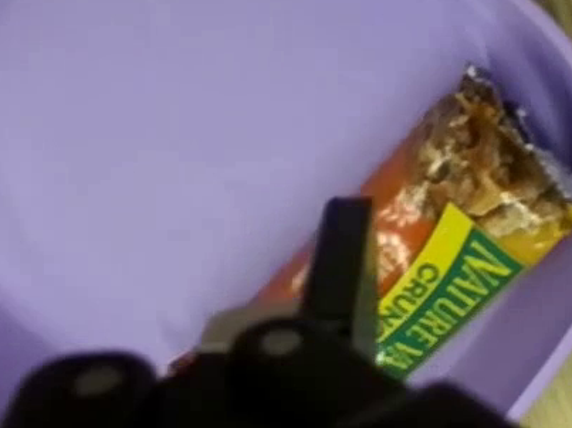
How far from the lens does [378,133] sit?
0.868ft

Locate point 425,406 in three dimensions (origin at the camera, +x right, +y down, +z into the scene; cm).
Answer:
(1.3, 1.8, 9.6)

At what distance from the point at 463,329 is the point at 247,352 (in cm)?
17.4

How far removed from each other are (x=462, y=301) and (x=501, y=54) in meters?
0.061

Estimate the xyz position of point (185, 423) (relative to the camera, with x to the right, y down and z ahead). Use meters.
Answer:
(-0.010, 0.021, 0.111)

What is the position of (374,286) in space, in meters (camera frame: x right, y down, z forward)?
(0.012, 0.010, 0.141)

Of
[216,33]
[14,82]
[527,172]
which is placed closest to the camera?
[527,172]

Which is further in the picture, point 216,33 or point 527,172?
point 216,33

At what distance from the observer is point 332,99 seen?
10.43 inches

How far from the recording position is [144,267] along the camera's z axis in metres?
0.301

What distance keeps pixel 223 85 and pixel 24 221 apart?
2.89 inches

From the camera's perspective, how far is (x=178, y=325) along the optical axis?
0.306 m

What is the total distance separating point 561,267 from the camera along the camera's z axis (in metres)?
0.251

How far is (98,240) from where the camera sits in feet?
0.991

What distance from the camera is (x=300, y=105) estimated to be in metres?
0.268

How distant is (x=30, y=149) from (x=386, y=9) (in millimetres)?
108

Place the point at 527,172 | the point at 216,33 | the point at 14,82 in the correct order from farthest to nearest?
the point at 14,82 → the point at 216,33 → the point at 527,172

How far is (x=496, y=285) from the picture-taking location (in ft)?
0.803

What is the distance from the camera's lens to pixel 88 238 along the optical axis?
303mm

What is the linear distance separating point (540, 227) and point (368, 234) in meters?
0.105

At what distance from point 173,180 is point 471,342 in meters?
0.091
